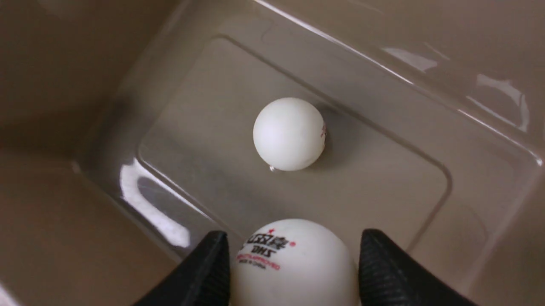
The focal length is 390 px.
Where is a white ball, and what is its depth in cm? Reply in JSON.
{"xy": [288, 126], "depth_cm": 20.4}
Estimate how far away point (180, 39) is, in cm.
26.9
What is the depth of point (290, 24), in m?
0.253
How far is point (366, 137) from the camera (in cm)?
23.0
